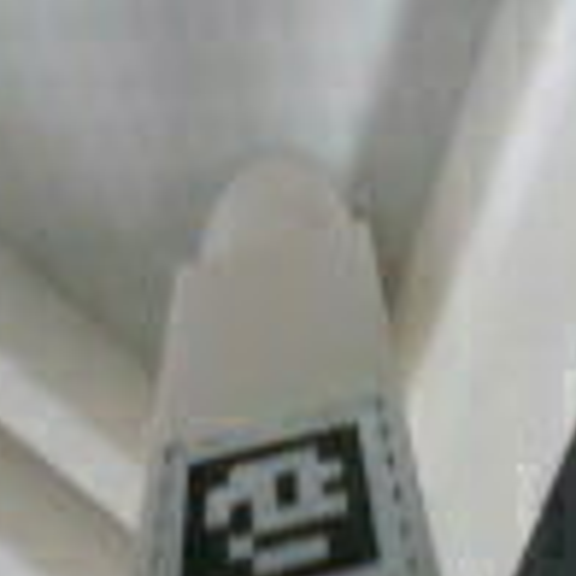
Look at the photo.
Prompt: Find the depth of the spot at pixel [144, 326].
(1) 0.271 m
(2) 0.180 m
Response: (2)

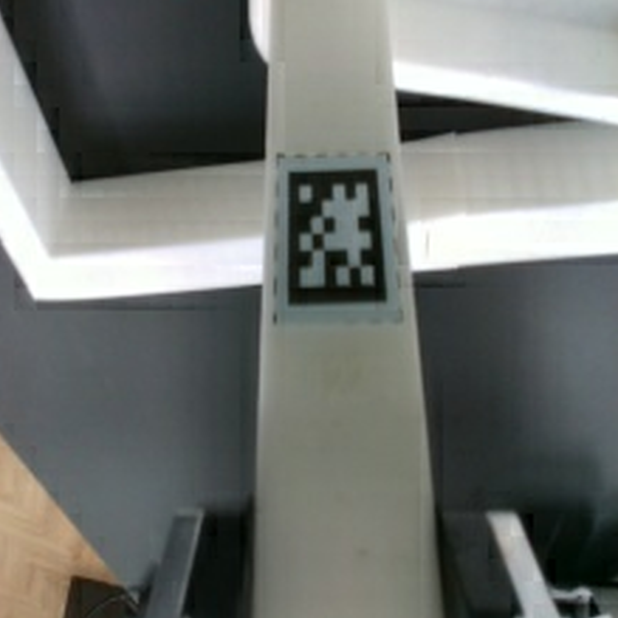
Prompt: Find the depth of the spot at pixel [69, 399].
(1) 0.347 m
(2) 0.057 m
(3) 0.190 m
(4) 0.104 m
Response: (1)

